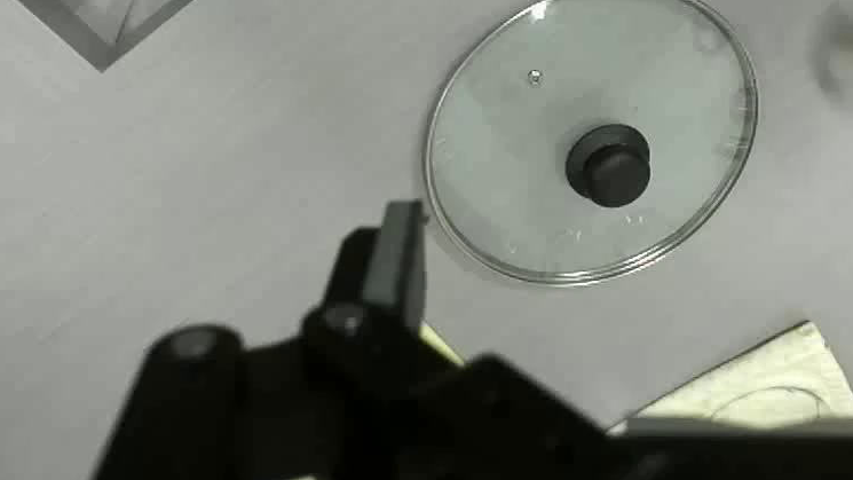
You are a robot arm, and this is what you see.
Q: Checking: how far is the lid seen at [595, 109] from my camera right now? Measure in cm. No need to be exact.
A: Around 60 cm.
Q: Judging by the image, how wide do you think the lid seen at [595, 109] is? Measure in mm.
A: Around 249 mm across.
